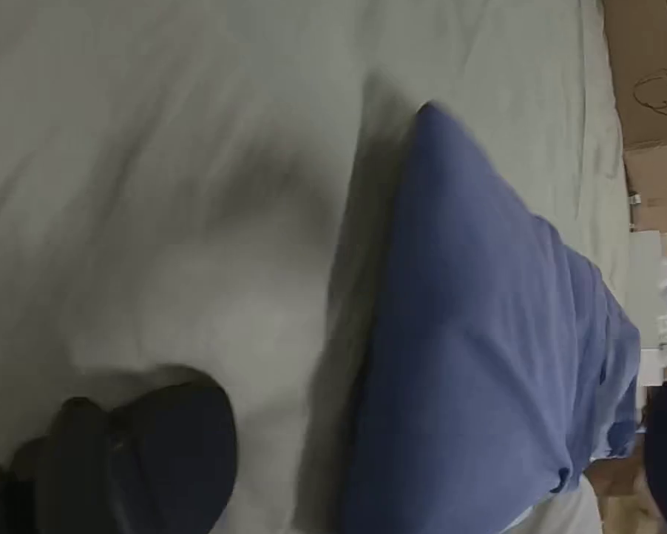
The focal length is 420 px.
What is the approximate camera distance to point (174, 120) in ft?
0.295

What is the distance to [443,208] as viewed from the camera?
116 mm

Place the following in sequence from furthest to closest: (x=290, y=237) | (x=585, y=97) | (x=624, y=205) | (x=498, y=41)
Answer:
(x=624, y=205)
(x=585, y=97)
(x=498, y=41)
(x=290, y=237)

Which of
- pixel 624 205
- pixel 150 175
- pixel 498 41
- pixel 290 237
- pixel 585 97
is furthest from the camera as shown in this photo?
pixel 624 205

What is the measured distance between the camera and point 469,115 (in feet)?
0.628

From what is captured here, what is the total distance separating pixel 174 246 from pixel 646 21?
1225mm

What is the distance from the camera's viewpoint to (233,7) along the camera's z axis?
0.099m

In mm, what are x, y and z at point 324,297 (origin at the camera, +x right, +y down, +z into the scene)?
(-3, 9, 122)

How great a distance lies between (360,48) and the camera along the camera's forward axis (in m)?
0.134

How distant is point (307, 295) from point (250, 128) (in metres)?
0.047

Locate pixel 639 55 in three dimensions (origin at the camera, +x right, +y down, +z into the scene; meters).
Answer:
(0.736, -0.513, 0.745)

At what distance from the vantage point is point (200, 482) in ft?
0.255

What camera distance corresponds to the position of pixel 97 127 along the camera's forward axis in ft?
0.254

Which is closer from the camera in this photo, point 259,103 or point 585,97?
point 259,103

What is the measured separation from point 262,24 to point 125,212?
2.53 inches

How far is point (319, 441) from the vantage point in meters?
0.119

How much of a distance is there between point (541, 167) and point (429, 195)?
20.1 cm

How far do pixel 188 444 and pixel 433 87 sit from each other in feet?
0.530

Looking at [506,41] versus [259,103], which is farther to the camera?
[506,41]

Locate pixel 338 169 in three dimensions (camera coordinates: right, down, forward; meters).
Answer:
(0.001, -0.030, 0.127)

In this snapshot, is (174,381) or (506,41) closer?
(174,381)

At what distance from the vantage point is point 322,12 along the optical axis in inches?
4.79

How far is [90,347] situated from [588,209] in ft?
1.483
